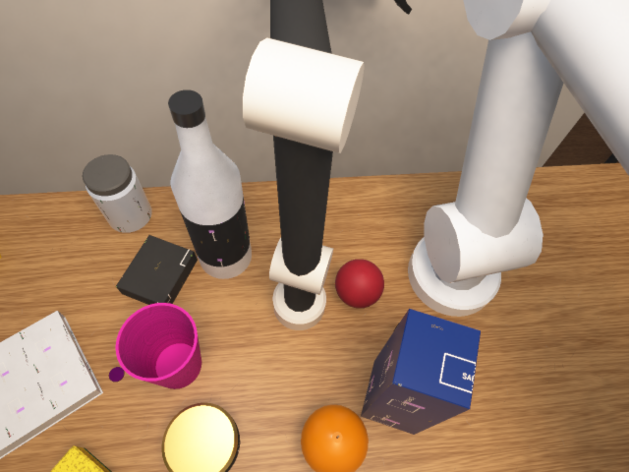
distance from camera to point (109, 170) (centimetres)?
59.7 cm
how far past the box near (423, 374) is the can near (200, 440), depth-wise
[centimetres]
11.5 cm
Given the cup near (160, 346) and point (332, 240), return the one closer to the camera.
The cup near (160, 346)
Is point (358, 302) or is point (181, 158) the farther one from the camera?
Point (358, 302)
